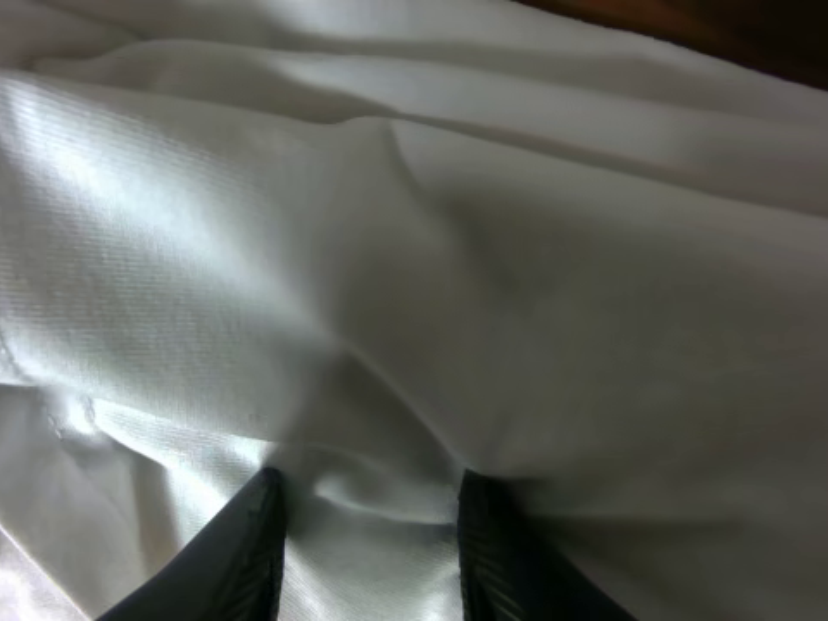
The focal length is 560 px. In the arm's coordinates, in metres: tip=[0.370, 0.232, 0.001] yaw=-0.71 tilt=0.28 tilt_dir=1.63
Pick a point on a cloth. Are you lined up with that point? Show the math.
Cloth: at (375, 244)
Where the gripper would land: (372, 511)
Error right in the image ≈ 0.001 m
Error up in the image ≈ 0.045 m
Image right, in the arm's axes = (cos(yaw), sin(yaw)) = (cos(-0.71), sin(-0.71)) = (0.758, -0.652)
Image up, in the arm's axes = (-sin(yaw), cos(yaw)) = (0.652, 0.758)
Move = error right × image right + error up × image up = 0.001 × (0.758, -0.652) + 0.045 × (0.652, 0.758) = (0.030, 0.033) m
Target = tip + move = (0.370, 0.232) + (0.030, 0.033) = (0.400, 0.265) m
Length of the move = √(0.030² + 0.033²) = 0.045 m
Lined up (within 0.02 m)? 0.045 ≥ 0.02, so no
